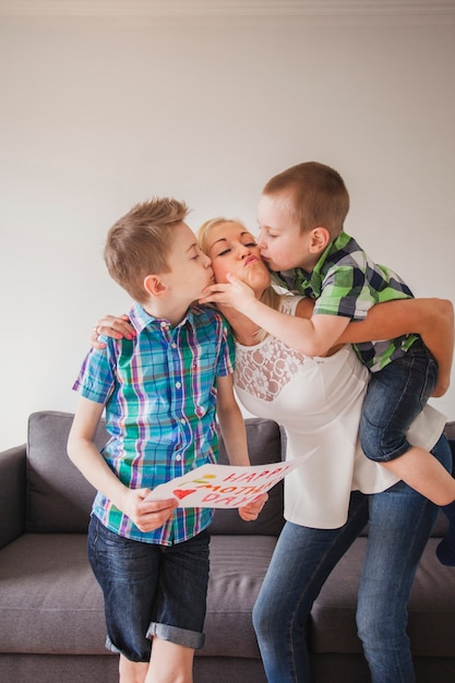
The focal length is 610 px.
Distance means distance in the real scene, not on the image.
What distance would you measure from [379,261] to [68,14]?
5.99 ft

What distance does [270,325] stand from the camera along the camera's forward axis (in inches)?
49.8

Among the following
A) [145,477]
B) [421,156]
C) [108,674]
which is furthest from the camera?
[421,156]

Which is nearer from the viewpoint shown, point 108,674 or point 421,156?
point 108,674

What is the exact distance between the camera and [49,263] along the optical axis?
2852 millimetres

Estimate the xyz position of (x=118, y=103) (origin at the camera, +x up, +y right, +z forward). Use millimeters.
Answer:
(1103, -505, 2834)

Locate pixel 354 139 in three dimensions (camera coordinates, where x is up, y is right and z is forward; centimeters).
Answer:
(92, 58, 278)

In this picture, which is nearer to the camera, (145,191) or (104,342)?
(104,342)

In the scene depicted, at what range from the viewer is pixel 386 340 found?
1449 millimetres

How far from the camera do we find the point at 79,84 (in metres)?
2.85

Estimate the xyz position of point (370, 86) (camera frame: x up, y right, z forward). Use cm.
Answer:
(116, 65, 279)

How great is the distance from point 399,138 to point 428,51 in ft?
1.36

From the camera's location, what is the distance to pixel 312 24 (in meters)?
2.80

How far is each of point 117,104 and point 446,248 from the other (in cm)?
165

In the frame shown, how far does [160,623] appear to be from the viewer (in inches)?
50.5

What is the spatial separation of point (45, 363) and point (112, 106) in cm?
124

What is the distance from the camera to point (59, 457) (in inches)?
98.0

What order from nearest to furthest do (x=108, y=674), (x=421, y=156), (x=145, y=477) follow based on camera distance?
(x=145, y=477)
(x=108, y=674)
(x=421, y=156)

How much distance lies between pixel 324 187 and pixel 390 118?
5.31 feet

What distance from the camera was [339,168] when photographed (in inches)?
110

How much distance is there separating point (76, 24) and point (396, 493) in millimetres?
2548

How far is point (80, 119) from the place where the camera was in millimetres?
2846

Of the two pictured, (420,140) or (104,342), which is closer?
(104,342)
